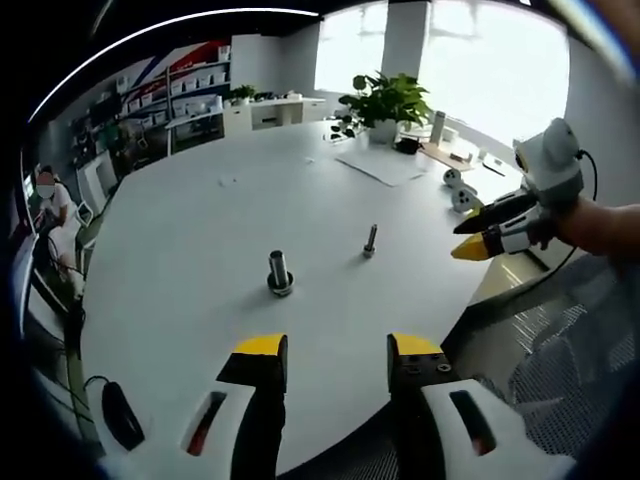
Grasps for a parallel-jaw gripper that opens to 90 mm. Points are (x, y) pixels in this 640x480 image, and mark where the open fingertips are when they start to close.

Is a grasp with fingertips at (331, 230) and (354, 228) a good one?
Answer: No

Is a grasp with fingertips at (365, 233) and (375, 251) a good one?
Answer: Yes

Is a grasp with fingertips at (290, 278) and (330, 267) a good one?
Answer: No

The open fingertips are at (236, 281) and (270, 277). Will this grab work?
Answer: No

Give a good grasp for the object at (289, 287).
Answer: [[258, 277], [298, 265]]

